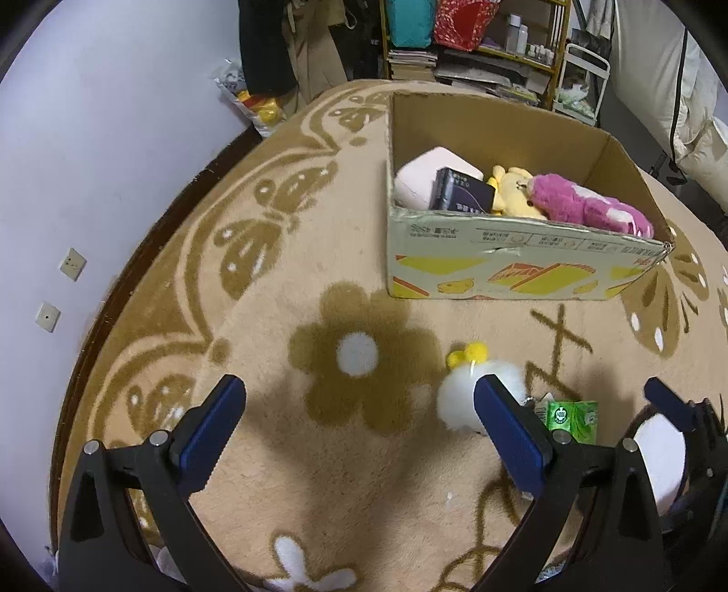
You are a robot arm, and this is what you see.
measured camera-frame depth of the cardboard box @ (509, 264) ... 0.166 metres
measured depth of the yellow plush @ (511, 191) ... 0.202 metres
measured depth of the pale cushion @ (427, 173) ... 0.205 metres
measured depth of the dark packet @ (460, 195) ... 0.177 metres
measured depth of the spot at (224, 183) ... 0.347 metres
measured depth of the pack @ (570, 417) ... 0.142 metres
